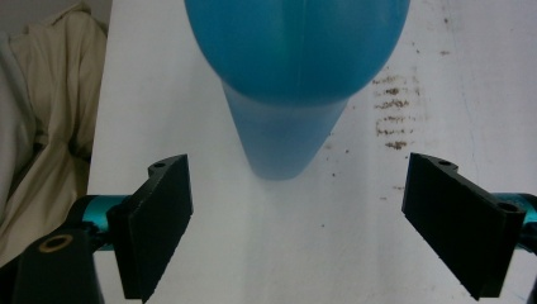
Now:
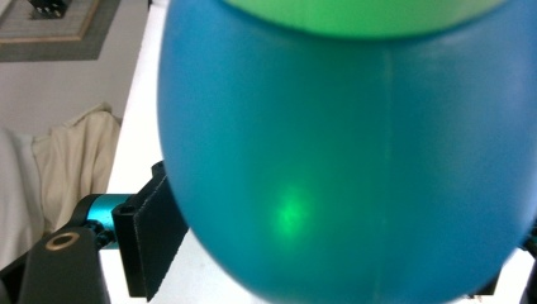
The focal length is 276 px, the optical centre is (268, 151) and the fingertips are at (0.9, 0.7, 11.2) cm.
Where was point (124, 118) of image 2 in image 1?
[109, 29]
